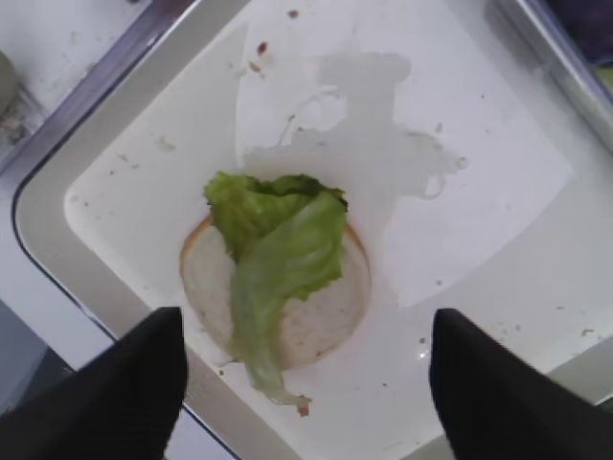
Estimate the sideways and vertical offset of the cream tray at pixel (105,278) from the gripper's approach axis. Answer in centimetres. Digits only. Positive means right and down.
(-10.7, 4.8)
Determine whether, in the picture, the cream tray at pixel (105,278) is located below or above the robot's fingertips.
above
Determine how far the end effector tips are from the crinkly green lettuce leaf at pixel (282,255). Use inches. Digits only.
3.0
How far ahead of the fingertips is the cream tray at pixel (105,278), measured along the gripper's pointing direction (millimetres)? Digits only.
121
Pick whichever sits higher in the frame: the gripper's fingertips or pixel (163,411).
the gripper's fingertips
